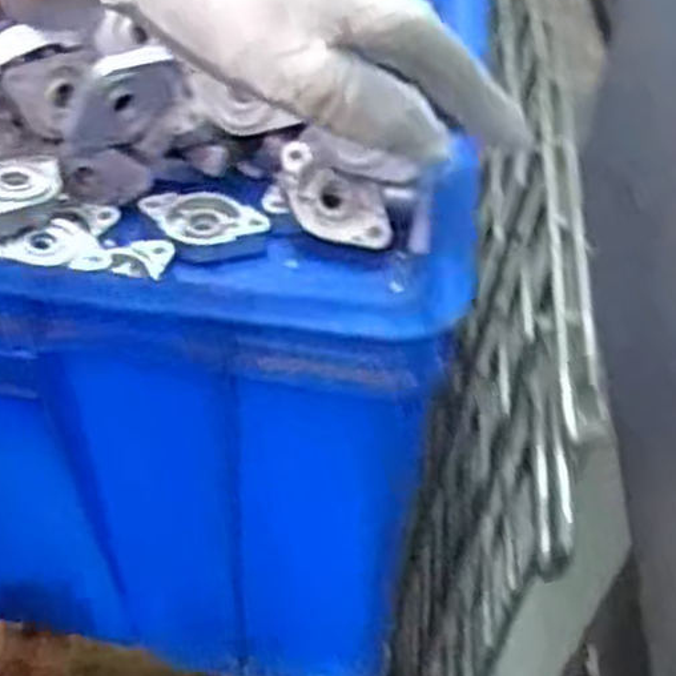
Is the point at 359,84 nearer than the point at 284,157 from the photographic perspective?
Yes

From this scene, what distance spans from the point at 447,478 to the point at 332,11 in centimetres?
19.7

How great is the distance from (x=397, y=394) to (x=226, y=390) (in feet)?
0.212

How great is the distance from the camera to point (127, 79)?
755 millimetres

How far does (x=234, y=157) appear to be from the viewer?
0.839 meters

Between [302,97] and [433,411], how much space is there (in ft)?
0.441

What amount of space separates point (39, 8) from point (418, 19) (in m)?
0.125

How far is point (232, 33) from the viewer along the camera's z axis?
30.3 cm

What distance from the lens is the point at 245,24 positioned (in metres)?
0.303

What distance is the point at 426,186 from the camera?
0.763 metres

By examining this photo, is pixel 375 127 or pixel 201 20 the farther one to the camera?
pixel 375 127

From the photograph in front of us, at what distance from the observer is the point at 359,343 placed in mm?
373

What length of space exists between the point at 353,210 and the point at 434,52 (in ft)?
1.486

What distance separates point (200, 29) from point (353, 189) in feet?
1.618

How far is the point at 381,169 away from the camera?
77.3cm

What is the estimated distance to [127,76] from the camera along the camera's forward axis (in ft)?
2.473

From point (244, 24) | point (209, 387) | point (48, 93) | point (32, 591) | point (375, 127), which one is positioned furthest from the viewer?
point (48, 93)

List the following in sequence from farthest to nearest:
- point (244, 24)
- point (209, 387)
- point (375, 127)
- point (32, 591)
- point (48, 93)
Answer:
1. point (48, 93)
2. point (32, 591)
3. point (209, 387)
4. point (375, 127)
5. point (244, 24)

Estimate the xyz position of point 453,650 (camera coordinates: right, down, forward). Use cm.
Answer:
(5.1, 14.3, 49.8)

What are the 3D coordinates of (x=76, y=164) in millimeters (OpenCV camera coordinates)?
(-208, -138, 793)

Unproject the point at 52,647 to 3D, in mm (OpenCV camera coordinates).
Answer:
(-299, 324, 1072)

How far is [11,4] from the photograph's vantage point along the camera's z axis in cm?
32.2
